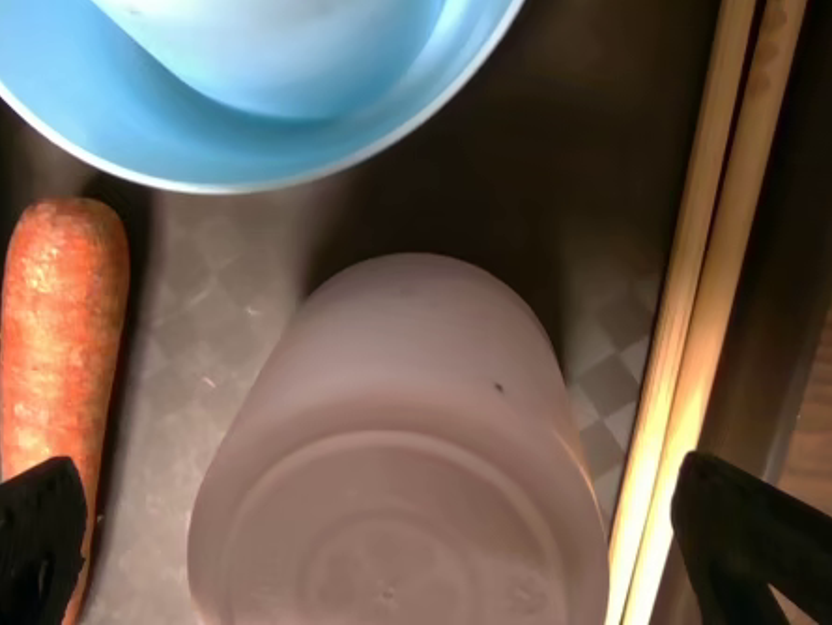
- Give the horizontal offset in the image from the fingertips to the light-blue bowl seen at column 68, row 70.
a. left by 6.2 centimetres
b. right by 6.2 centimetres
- a
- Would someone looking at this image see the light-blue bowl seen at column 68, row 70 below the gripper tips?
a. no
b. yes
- a
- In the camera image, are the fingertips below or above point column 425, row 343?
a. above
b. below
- b
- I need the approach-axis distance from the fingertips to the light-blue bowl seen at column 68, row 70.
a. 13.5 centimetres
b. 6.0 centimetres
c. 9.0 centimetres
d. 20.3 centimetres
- b
